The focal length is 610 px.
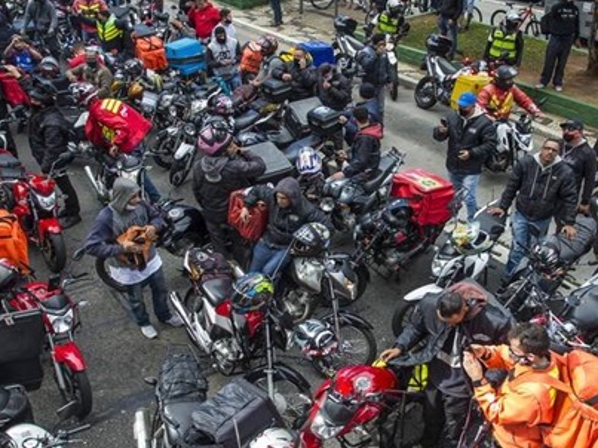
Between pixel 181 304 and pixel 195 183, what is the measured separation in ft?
4.65

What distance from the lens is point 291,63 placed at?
1023cm

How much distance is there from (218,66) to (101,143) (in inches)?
167

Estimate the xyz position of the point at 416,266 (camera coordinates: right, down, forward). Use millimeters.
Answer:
(1533, 546, 7909)

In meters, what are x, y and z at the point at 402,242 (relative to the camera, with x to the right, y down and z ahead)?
(1.25, 0.22, 7.29)

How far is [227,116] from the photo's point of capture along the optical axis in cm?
888

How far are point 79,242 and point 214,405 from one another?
510 centimetres

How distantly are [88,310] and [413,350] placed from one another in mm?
4098

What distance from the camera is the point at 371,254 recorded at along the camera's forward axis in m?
7.47

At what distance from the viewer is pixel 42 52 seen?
13.4 m

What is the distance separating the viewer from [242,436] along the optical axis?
3.99m

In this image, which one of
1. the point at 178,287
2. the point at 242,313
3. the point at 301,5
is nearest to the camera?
the point at 242,313

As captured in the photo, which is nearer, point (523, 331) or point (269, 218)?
point (523, 331)

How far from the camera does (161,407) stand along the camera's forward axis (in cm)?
457

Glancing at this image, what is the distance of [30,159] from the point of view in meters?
11.0

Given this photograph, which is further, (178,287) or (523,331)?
(178,287)

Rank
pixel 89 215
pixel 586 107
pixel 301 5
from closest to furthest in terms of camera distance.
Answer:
pixel 89 215, pixel 586 107, pixel 301 5

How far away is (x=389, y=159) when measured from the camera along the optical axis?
8.44 meters

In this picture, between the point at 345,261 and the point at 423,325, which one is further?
the point at 345,261

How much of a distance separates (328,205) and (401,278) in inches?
53.6

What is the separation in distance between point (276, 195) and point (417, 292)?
5.50ft

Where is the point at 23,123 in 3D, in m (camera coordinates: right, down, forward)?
(-5.07, -1.86, 11.60)

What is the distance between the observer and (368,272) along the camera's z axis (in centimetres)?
756
